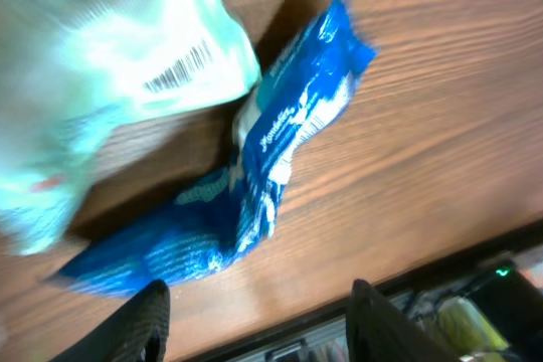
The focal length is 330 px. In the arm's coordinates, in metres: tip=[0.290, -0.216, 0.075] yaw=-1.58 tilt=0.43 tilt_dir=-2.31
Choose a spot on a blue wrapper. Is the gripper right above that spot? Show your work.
Blue wrapper: at (199, 232)
Where the gripper would land: (195, 140)
Gap right in the picture ≈ -0.008 m
Gap up in the picture ≈ -0.025 m
Picture right, in the arm's axes = (cos(yaw), sin(yaw)) = (cos(-1.58), sin(-1.58)) = (-0.009, -1.000)
Picture up, in the arm's axes = (-sin(yaw), cos(yaw)) = (1.000, -0.009)
Move = gap right * picture right + gap up * picture up = -0.008 * (-0.009, -1.000) + (-0.025) * (1.000, -0.009) = (-0.025, 0.008) m
Goal = tip + move = (0.290, -0.216) + (-0.025, 0.008) = (0.265, -0.208) m
Length of the move = sqrt((-0.025)^2 + 0.008^2) = 0.026 m
Lined up (within 0.02 m)? 0.026 >= 0.02, so no
